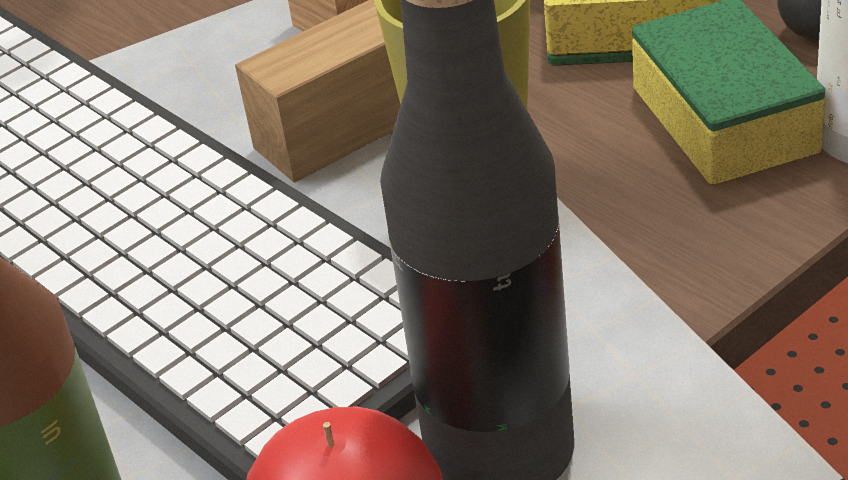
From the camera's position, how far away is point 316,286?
69.9 cm

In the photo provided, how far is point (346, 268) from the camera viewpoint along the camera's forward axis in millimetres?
705

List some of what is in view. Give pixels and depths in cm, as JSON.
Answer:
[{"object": "block", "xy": [320, 93], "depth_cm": 76.4}]

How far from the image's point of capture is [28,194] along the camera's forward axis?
0.772 metres

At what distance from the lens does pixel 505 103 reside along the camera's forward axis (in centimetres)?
52.2

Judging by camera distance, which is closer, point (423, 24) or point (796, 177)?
point (423, 24)

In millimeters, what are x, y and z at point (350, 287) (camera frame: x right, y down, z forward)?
(-32, 20, 696)

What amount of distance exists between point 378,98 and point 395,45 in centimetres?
11.0

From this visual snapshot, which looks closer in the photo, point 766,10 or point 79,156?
point 79,156

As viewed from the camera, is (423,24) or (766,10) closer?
(423,24)

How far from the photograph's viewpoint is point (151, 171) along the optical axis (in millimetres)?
775

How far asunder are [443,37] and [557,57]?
340 millimetres

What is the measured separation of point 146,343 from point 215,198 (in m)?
0.095

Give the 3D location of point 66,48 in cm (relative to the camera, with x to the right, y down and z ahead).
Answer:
(-19.3, -10.4, 87.3)

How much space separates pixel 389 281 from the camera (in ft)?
2.283

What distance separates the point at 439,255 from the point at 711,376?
169mm

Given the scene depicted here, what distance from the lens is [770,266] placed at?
702mm

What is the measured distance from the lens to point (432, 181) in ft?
1.725
